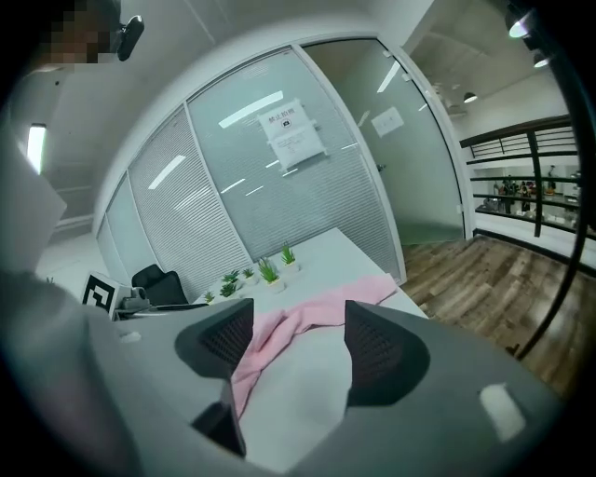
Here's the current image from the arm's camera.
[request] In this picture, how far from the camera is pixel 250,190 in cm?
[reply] About 97.3 cm.
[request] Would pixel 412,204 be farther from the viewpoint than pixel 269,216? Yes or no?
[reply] Yes.
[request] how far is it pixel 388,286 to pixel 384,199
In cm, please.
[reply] Straight line: 87.7 cm.
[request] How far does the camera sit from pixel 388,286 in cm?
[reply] Maybe 24.9 cm.
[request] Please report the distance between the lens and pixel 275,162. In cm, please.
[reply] 92.3 cm, roughly.
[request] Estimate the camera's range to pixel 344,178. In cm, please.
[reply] Depth: 92.1 cm.
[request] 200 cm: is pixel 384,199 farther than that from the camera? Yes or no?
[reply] No.
